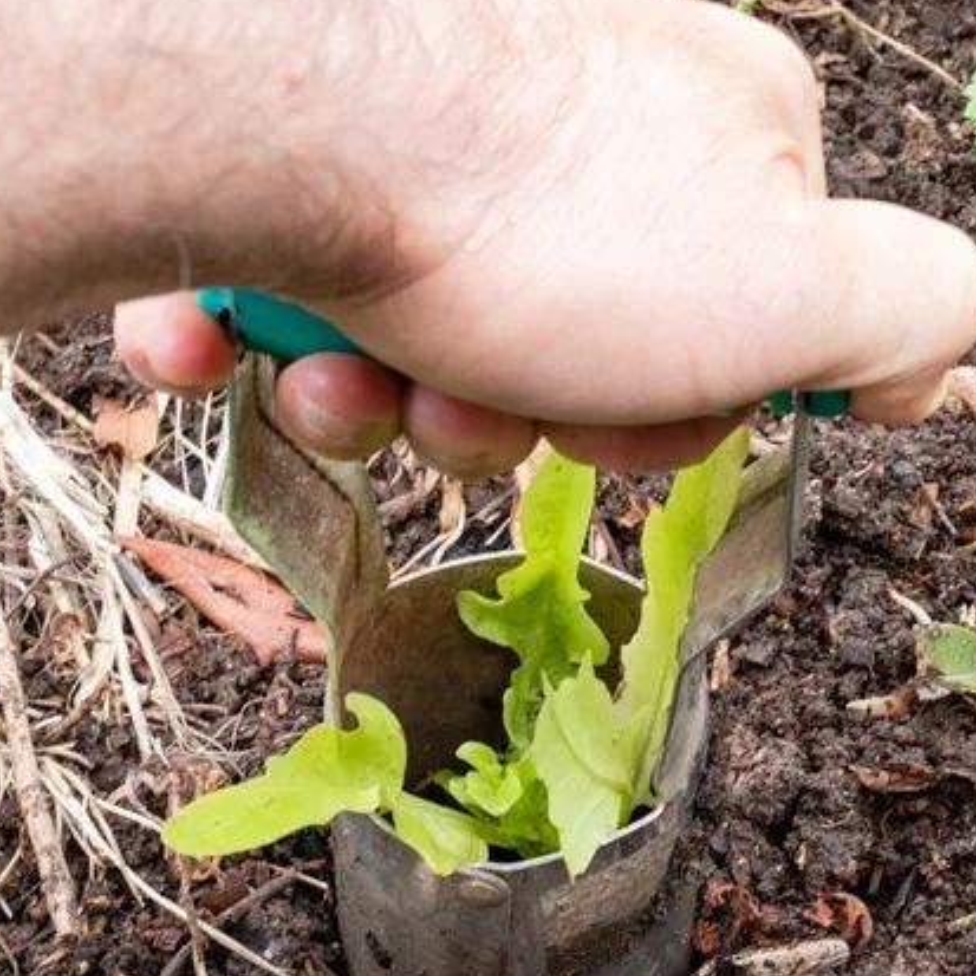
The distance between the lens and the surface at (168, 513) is 32.0 in.
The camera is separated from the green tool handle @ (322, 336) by 23.3 in.
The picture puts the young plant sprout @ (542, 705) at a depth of 26.5 in.
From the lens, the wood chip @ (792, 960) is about 28.2 in away.
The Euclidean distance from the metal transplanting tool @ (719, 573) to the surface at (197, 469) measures 8.6 in.
